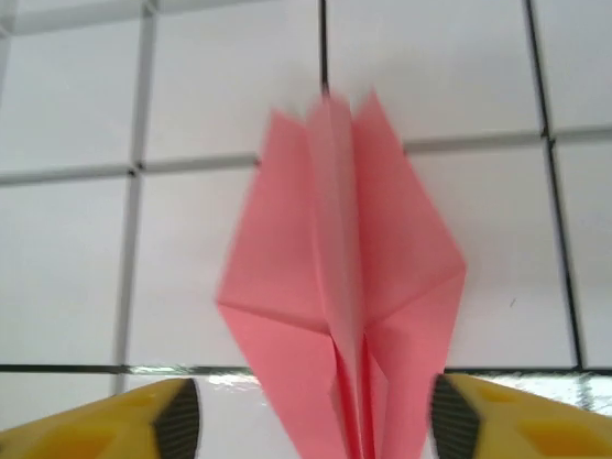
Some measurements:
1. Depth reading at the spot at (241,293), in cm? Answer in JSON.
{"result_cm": 20.0}
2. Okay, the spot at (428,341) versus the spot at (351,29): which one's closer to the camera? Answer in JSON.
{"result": "spot at (428,341)"}
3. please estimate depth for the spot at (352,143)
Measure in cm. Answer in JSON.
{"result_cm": 20.7}
